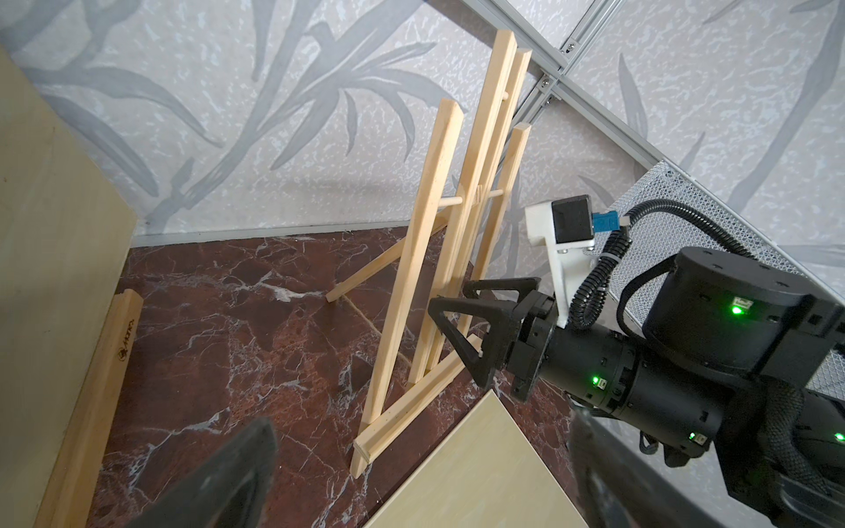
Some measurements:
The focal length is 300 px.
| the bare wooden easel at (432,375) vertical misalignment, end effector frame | 15.4cm down |
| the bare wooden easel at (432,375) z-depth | 31.5cm |
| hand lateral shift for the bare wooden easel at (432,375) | 1.3cm right |
